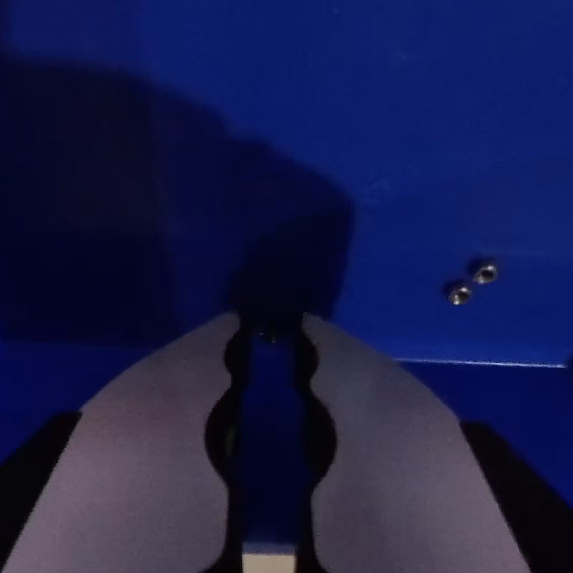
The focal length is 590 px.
Quick one: depth of the spot at pixel (x=121, y=507)? In centimeters, please.
Answer:
around 7.4 cm
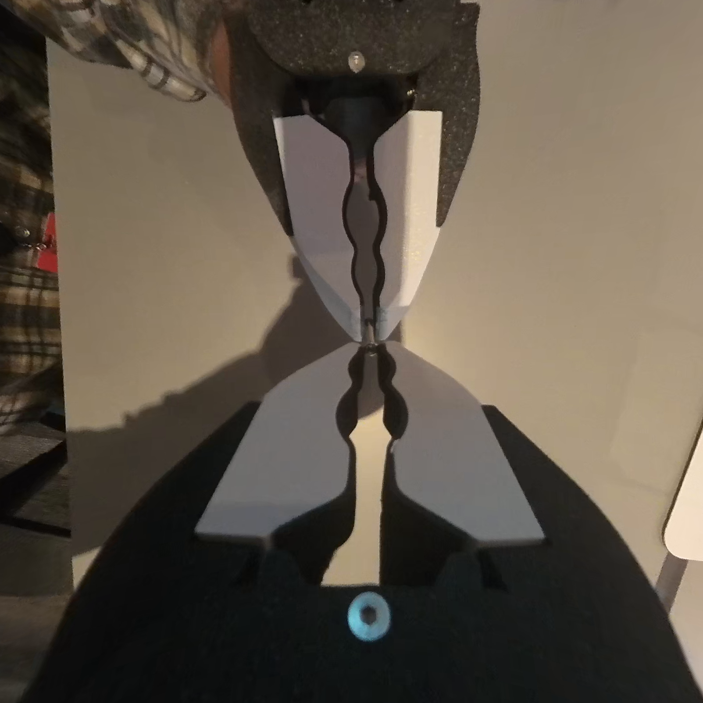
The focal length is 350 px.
Quick one: depth of the spot at pixel (x=488, y=313)? In centimeters, please.
Answer:
around 29.5 cm
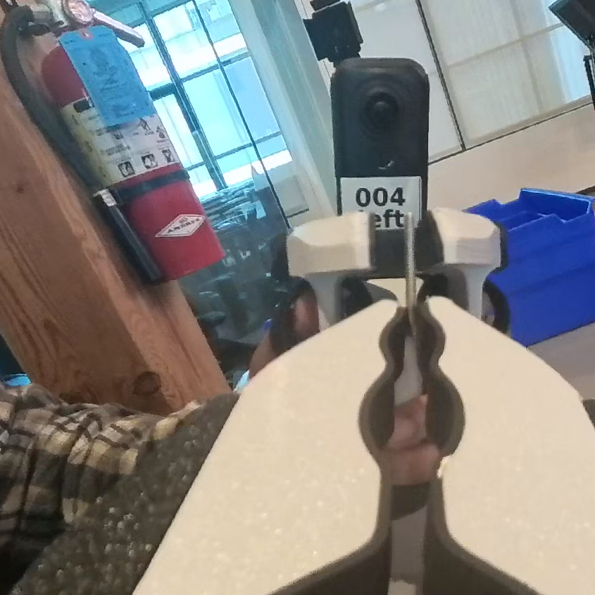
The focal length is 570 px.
Quick one: depth of the spot at pixel (x=478, y=542)? In centimeters, please.
Answer:
around 6.5 cm
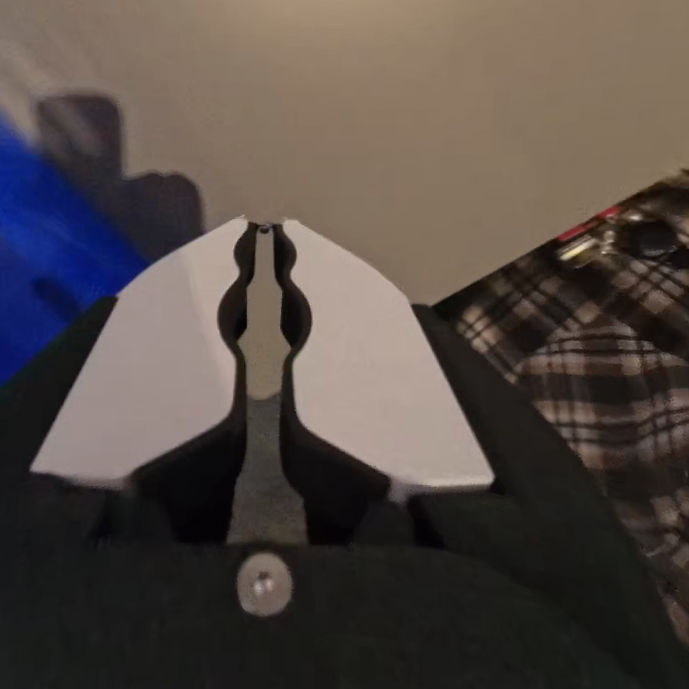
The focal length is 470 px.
Quick one: depth of the spot at pixel (x=121, y=444)? In centimeters, please.
Answer:
around 6.7 cm
